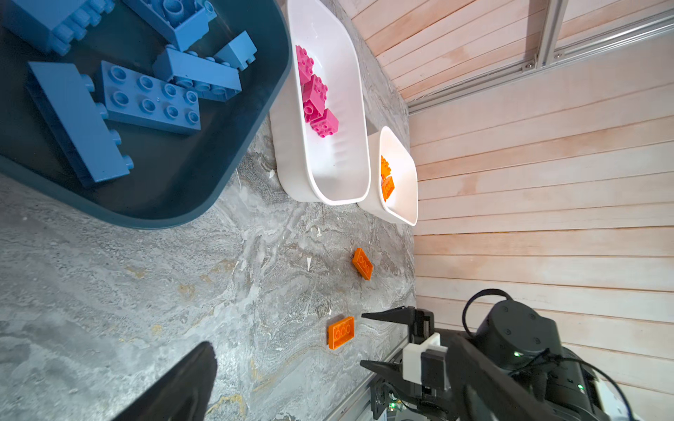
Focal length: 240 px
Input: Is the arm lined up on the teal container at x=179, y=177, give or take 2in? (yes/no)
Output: No.
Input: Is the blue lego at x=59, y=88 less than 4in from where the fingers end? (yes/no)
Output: No.
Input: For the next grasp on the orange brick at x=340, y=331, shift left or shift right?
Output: Right.
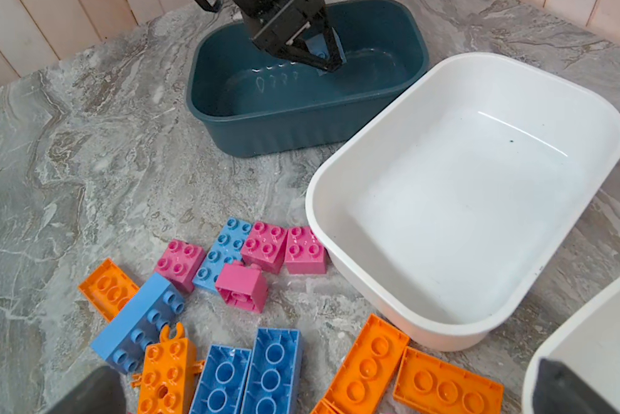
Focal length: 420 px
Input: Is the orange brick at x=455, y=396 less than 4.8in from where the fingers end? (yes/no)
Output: No.
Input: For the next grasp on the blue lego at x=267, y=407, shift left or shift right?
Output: Left.
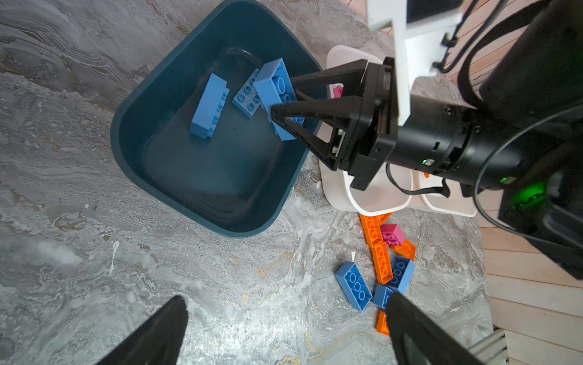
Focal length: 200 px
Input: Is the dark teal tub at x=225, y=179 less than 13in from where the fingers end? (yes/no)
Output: Yes.
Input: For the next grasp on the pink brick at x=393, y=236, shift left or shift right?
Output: Right.
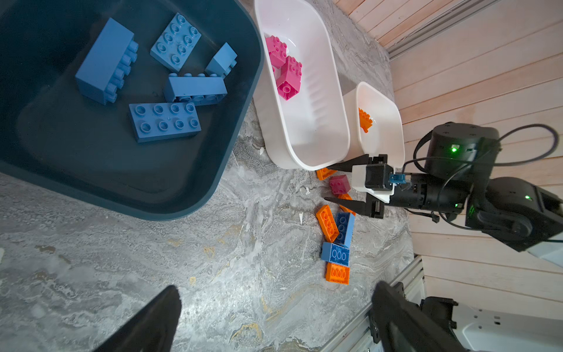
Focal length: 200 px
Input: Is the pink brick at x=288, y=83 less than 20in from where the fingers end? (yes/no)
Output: Yes.
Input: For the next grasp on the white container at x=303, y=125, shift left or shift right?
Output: Right.
